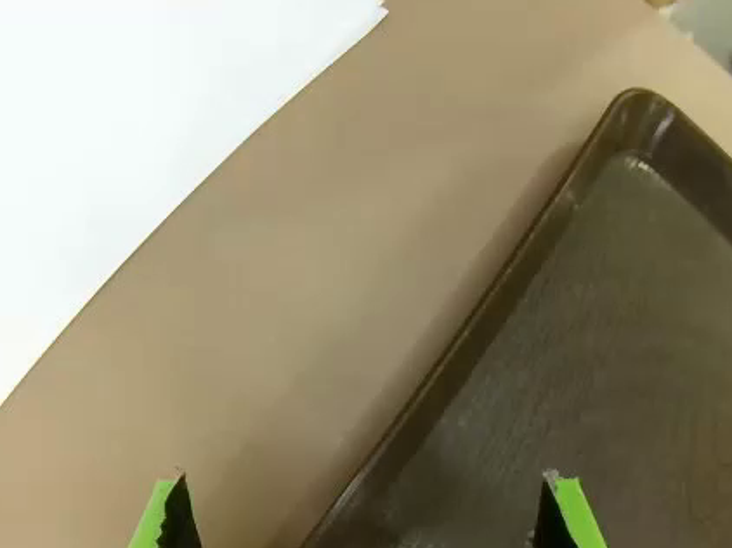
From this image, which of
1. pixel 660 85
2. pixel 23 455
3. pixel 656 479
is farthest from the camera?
pixel 660 85

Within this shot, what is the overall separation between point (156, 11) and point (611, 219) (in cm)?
24.0

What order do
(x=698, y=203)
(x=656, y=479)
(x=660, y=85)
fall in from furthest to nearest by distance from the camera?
(x=660, y=85) → (x=698, y=203) → (x=656, y=479)

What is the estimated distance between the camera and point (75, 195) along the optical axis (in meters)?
0.251

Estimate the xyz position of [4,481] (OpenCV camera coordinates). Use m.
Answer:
(-0.151, 0.085, 0.221)

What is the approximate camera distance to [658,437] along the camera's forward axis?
26.2 centimetres

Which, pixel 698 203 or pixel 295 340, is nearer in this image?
pixel 295 340

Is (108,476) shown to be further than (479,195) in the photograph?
No

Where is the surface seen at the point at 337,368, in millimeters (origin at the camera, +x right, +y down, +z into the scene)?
(-12, 38, 253)

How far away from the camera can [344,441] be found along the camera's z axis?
247mm

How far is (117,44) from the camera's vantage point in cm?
26.9

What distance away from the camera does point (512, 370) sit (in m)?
0.258

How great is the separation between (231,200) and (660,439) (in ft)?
0.727

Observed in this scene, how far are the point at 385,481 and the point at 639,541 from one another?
4.97 inches

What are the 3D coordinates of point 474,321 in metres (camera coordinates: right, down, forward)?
(0.041, 0.018, 0.233)

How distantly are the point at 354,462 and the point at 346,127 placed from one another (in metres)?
0.145

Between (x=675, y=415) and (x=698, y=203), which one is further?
(x=698, y=203)

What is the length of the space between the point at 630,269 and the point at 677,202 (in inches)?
1.98

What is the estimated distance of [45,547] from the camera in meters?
0.218

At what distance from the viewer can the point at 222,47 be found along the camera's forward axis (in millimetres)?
276

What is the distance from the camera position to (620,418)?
10.29 inches

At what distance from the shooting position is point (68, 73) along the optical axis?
0.862ft

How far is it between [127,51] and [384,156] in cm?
13.2
